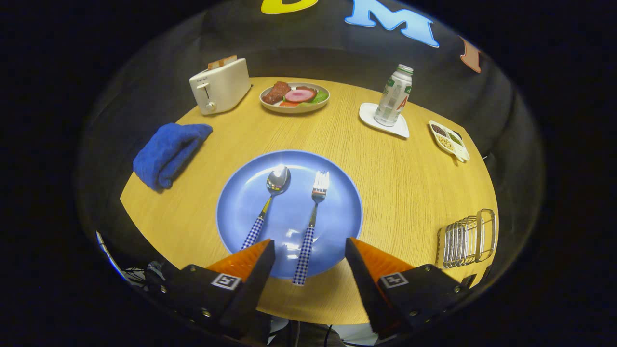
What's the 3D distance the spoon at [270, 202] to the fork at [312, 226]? 0.076 m
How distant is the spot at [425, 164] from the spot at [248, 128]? Looks like 0.431 m.
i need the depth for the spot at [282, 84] Estimated at 0.424 m.
